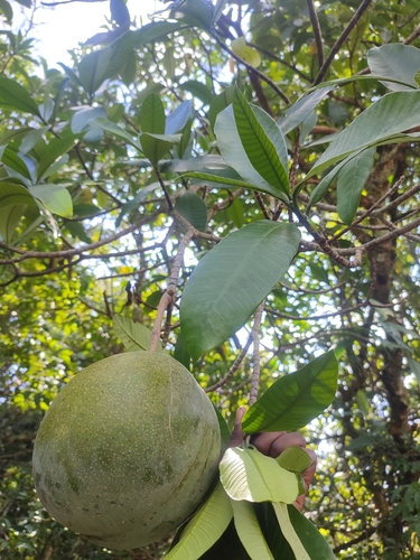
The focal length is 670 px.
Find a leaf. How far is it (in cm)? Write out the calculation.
Location: (234, 281)
Opposite edges: (186, 341), (285, 223)
Apparent size = sqrt((285 - 186)^2 + (341 - 223)^2) = 154 px
Actual size: about 10.4 cm
Distance = focal length * actual size / apparent size = 670 * 10.4 / 154 = 45.2 cm
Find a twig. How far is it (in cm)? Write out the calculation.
Location: (169, 290)
Opposite edges: (150, 351), (189, 229)
Apparent size = sqrt((189 - 150)^2 + (351 - 229)^2) = 128 px
Actual size: about 10.3 cm
Distance = focal length * actual size / apparent size = 670 * 10.3 / 128 = 53.9 cm
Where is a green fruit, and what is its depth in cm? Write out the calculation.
Location: (127, 450)
Opposite edges: (77, 531), (180, 365)
Apparent size = sqrt((180 - 77)^2 + (531 - 365)^2) = 195 px
Actual size: about 13.5 cm
Distance = focal length * actual size / apparent size = 670 * 13.5 / 195 = 46.4 cm
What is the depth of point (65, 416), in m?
0.470
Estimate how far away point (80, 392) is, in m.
0.479
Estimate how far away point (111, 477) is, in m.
0.440
